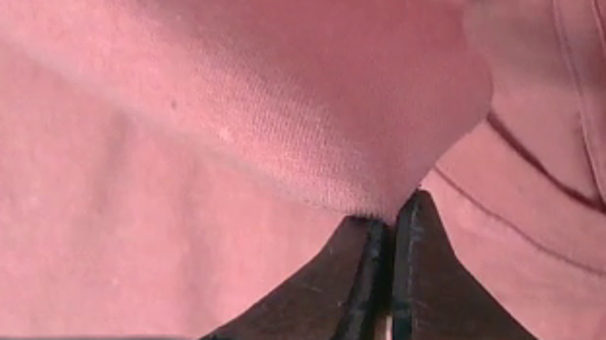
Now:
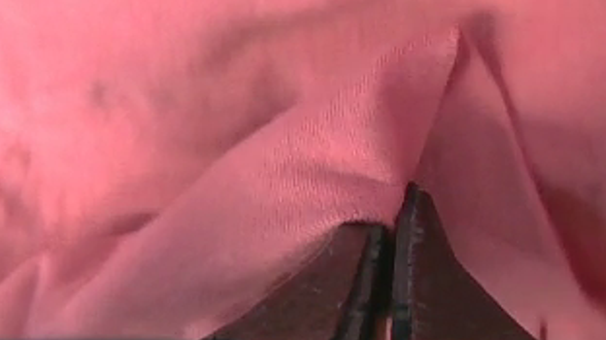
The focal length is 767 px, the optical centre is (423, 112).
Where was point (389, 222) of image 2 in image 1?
on the gripper
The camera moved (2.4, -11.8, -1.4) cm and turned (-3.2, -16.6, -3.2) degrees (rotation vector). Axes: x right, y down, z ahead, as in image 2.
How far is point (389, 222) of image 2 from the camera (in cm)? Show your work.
In image 1: it moves with the camera, so can't triangulate
Estimated depth: about 12.4 cm
